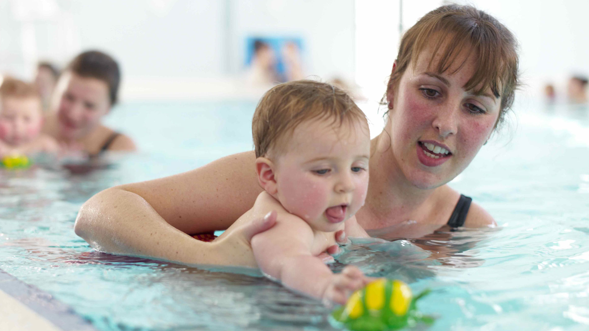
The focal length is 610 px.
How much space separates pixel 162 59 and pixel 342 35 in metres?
6.02

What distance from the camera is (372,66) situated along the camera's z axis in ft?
67.8

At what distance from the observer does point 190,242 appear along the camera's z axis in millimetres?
1952

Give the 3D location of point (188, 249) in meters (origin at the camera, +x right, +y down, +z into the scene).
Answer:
(-0.34, 0.27, 1.93)

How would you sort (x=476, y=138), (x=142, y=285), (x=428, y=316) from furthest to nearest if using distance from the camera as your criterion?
(x=476, y=138), (x=142, y=285), (x=428, y=316)

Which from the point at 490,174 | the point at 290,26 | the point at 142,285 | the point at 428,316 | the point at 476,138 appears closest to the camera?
the point at 428,316

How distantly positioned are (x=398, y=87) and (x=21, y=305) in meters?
1.55

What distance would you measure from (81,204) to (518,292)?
254 cm

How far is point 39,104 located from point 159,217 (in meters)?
4.08

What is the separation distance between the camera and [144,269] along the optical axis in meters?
1.92

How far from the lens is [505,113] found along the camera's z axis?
2.51 meters

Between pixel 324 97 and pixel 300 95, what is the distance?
0.07m

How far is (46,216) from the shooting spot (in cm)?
313

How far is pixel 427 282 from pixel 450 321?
31cm

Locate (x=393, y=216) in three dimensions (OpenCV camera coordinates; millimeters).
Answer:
(429, 221, 2619)

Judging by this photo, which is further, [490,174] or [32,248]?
[490,174]

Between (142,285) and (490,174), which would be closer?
(142,285)

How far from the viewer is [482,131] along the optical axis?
2291 millimetres

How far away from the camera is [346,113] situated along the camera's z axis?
178 centimetres

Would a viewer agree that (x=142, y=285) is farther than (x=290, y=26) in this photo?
No

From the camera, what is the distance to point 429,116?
7.34ft

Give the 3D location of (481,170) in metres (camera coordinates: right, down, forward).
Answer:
(1.68, 0.04, 5.47)

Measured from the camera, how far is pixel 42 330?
1.43 meters
